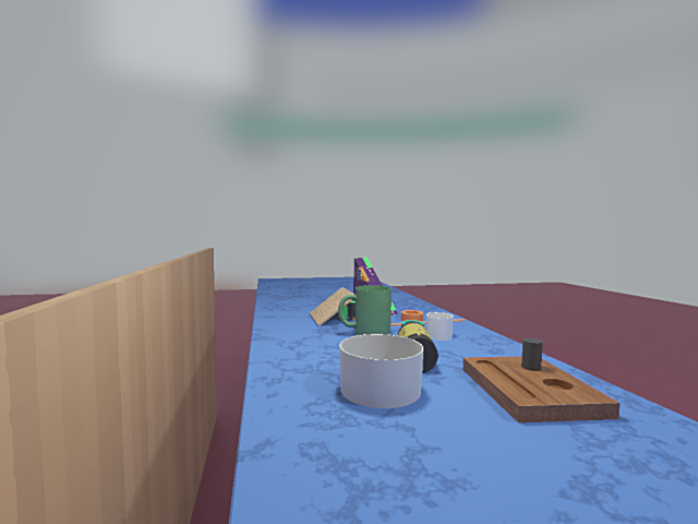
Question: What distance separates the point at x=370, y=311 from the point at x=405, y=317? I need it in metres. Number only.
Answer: 0.176

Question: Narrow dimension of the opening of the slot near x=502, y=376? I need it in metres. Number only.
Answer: 0.023

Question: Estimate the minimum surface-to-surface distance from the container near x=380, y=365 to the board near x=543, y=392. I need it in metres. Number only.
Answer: 0.084

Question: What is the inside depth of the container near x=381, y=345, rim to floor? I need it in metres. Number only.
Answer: 0.057

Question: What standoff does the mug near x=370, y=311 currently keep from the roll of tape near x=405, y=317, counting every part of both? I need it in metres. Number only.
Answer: 0.101

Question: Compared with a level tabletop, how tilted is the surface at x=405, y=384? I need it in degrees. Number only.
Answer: 88

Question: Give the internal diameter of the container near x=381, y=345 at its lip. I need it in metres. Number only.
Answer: 0.107

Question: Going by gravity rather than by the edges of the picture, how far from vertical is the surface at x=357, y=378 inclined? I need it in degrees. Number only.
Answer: 2

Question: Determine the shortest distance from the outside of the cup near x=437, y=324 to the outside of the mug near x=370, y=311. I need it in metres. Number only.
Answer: 0.071

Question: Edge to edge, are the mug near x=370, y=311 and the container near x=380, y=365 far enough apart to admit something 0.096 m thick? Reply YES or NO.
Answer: YES.

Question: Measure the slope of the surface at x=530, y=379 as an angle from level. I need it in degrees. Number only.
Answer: 0

